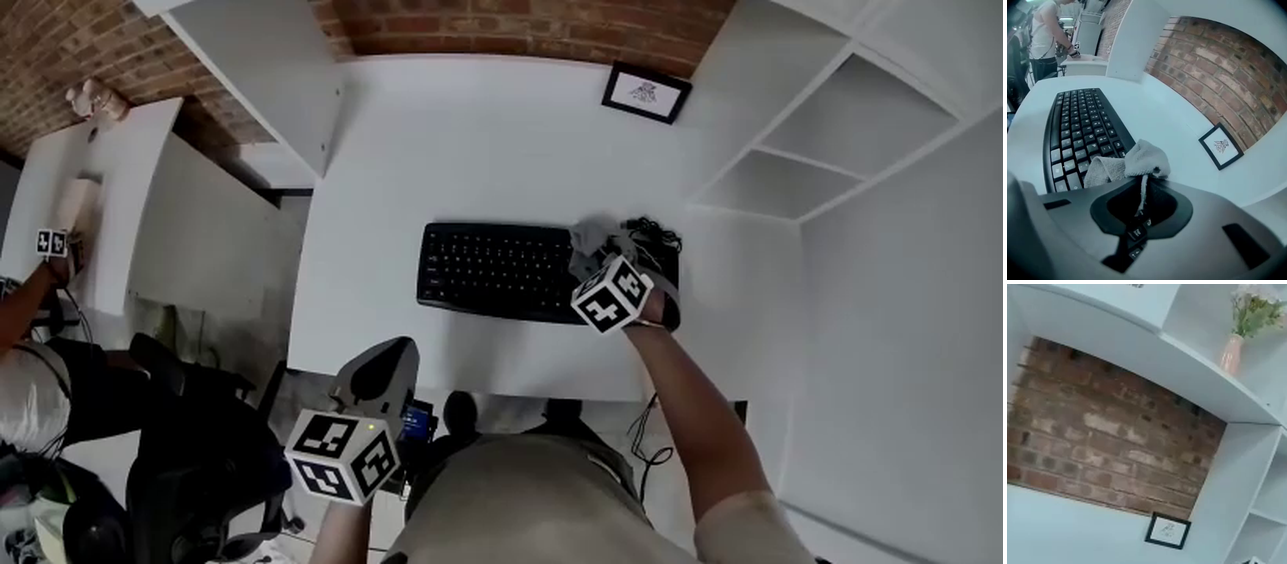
Input: How far would I have to move to get from the surface at column 1243, row 437 to the surface at column 1166, row 353 in a straight line (inches)? Tell me briefly.
Output: That's roughly 15.1 inches.
Input: How far would I have to move to get from the surface at column 1274, row 446 to the surface at column 1237, row 433 in a straight line (inches)? Tell me briefly.
Output: That's roughly 6.4 inches.
Input: How far would I have to move to get from the surface at column 1186, row 371 to the surface at column 1040, row 362 in a straight line (inches)? Tell me briefly.
Output: That's roughly 17.1 inches.
